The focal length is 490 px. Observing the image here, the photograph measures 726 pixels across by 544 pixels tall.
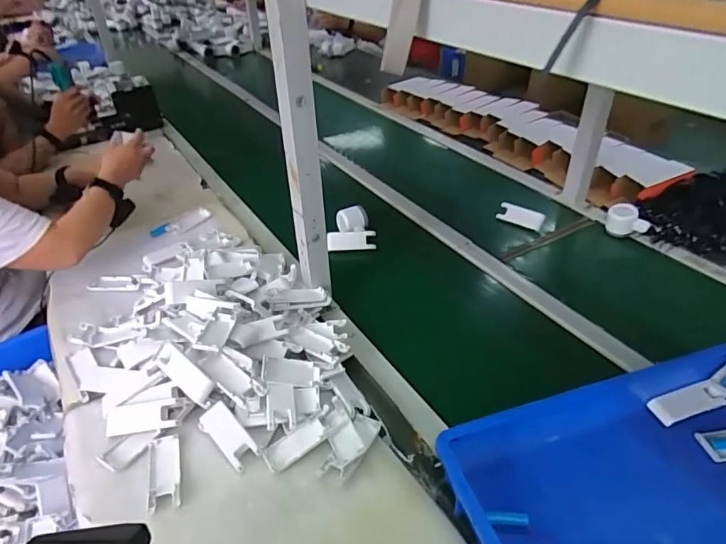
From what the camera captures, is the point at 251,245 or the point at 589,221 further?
the point at 589,221

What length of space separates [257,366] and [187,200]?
653 mm

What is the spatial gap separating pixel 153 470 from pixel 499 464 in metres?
0.440

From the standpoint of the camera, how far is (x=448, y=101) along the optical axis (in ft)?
5.543

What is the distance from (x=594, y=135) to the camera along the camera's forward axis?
1101 millimetres

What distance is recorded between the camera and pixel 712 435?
64.8cm

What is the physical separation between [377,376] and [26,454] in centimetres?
56.6

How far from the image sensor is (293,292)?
84.5 centimetres

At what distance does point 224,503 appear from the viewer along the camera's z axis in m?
0.601

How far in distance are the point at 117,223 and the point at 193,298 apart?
1.291ft

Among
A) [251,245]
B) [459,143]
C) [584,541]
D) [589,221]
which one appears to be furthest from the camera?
[459,143]

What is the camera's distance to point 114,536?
32.0 centimetres

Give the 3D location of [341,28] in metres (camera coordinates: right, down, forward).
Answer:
(-0.102, -1.154, 2.313)

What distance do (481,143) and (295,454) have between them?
1114 mm

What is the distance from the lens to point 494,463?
607mm

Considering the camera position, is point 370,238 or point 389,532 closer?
point 389,532

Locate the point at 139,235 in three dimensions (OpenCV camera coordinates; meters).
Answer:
(-0.495, -0.081, 1.084)

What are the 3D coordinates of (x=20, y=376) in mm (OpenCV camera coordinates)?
(-631, 193, 903)

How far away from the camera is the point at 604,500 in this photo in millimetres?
590

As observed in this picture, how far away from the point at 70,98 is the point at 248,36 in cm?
125.4

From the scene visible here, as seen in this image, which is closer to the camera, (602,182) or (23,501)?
(23,501)

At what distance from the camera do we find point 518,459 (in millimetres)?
617

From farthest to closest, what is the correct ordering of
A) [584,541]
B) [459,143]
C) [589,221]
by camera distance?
[459,143] > [589,221] > [584,541]
